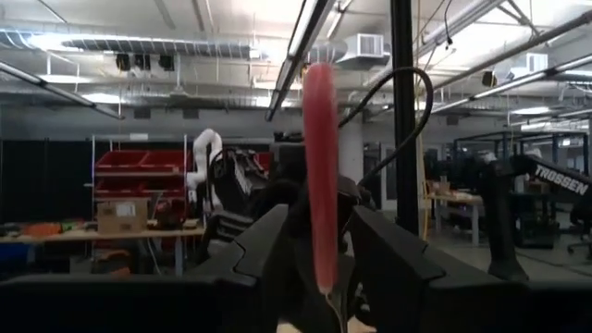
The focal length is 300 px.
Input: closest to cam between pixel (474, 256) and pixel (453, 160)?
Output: Of pixel (474, 256) and pixel (453, 160), the shallower in depth is pixel (474, 256).
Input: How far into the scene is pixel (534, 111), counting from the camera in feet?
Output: Along the camera's viewing axis, pixel (534, 111) is 16.3 ft out.
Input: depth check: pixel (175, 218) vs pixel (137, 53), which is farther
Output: Measured from the camera, the farther of pixel (175, 218) and pixel (137, 53) is pixel (137, 53).
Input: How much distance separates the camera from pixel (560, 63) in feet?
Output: The image puts pixel (560, 63) at a depth of 13.0 ft.
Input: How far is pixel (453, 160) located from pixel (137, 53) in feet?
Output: Pixel (137, 53) lies at a distance from pixel (453, 160) of about 16.0 ft.
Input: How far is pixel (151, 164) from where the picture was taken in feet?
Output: Pixel (151, 164) lies at roughly 13.2 ft from the camera.
